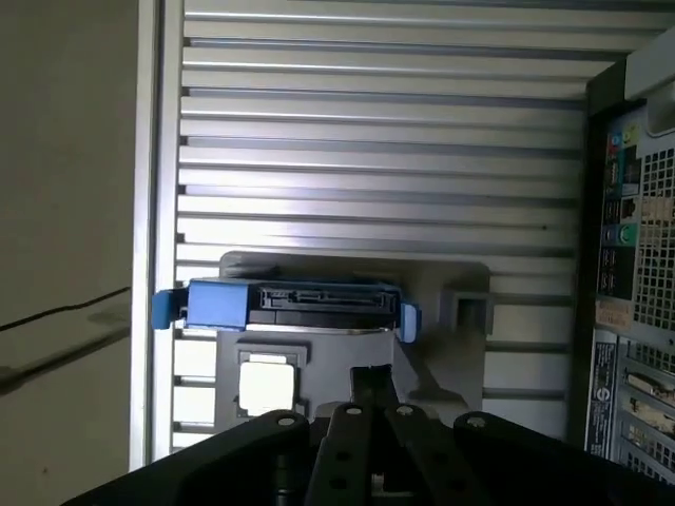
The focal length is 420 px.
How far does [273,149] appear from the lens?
1.107 feet

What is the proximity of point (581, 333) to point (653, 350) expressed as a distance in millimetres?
64

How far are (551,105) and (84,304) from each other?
4.040ft

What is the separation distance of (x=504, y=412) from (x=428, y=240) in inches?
6.10

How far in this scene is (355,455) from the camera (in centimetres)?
8.4

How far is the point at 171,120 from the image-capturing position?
34.0 centimetres

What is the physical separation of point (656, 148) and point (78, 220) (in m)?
1.290

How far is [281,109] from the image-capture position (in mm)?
336

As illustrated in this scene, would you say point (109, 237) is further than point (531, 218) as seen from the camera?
Yes

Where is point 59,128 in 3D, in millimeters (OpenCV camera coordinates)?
(-775, -366, 1154)

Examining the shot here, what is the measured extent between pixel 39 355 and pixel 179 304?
128.4 cm

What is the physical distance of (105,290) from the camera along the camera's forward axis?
45.78 inches

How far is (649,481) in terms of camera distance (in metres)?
0.075

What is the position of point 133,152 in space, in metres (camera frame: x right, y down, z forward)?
(-0.562, -0.295, 1.147)

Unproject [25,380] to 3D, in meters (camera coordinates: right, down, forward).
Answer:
(-0.889, 0.346, 1.179)

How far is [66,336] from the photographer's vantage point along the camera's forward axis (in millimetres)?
1173

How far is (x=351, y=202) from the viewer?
33.6 cm

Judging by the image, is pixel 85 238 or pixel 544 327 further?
pixel 85 238

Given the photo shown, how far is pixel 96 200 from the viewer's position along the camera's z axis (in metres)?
1.155

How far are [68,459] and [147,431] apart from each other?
1125 millimetres

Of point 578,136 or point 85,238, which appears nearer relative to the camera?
point 578,136
